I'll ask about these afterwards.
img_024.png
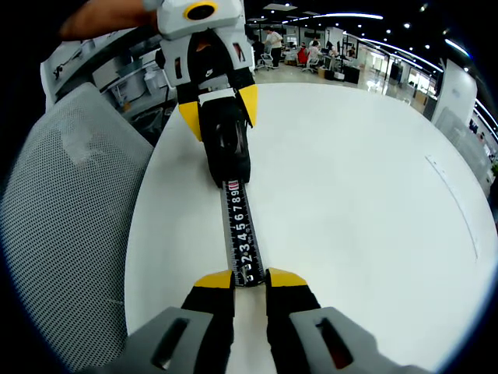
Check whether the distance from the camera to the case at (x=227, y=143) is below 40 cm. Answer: yes
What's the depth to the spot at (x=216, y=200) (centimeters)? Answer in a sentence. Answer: The estimated depth of the spot at (x=216, y=200) from the camera is 17.8 cm.
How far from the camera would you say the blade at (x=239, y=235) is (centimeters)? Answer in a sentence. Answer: The depth at the blade at (x=239, y=235) is 13.8 cm.
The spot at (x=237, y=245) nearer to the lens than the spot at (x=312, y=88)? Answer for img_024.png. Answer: yes
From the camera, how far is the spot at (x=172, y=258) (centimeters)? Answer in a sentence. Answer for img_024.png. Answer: The picture puts the spot at (x=172, y=258) at a depth of 13.7 cm.
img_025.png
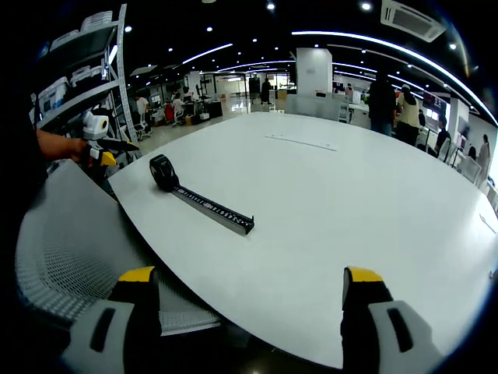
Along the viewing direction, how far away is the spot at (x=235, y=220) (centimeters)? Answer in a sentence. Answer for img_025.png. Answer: In camera coordinates, the spot at (x=235, y=220) has a depth of 27.6 cm.
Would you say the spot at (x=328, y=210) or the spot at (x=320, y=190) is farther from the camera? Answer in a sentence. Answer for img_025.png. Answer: Comparing the spot at (x=320, y=190) and the spot at (x=328, y=210), the more distant object is the spot at (x=320, y=190).
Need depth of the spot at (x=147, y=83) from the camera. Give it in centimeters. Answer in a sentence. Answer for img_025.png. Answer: As far as I can tell, the spot at (x=147, y=83) is 447.8 cm from the camera.
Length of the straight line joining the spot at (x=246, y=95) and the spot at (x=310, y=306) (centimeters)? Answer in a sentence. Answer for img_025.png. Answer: distance from the spot at (x=246, y=95) to the spot at (x=310, y=306) is roughly 591.6 cm
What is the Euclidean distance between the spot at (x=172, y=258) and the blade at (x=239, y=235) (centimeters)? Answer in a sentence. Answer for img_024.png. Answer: As the crow flies, the spot at (x=172, y=258) to the blade at (x=239, y=235) is 7.2 cm.
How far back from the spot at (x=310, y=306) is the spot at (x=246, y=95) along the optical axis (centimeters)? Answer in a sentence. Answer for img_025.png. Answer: The spot at (x=246, y=95) is farther from the camera than the spot at (x=310, y=306) by 477.1 cm.
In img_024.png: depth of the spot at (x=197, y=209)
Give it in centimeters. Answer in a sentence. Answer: The range from the camera to the spot at (x=197, y=209) is 17.2 cm.
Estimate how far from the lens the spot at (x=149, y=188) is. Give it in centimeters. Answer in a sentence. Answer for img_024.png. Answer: Looking through the camera, the spot at (x=149, y=188) is about 19.9 cm away.
